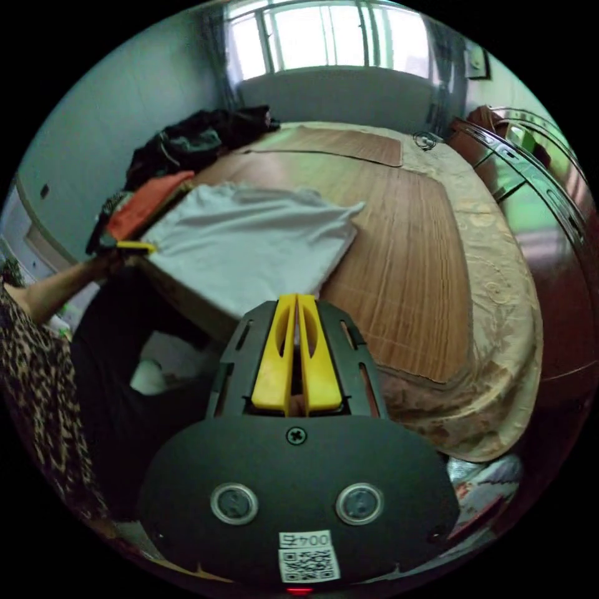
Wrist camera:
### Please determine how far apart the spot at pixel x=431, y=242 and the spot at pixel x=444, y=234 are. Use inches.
3

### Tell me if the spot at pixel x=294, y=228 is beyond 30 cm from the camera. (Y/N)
Y.

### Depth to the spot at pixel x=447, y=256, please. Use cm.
30

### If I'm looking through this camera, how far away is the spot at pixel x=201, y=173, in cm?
66

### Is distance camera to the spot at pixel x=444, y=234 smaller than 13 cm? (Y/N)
N.

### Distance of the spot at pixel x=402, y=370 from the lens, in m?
0.21

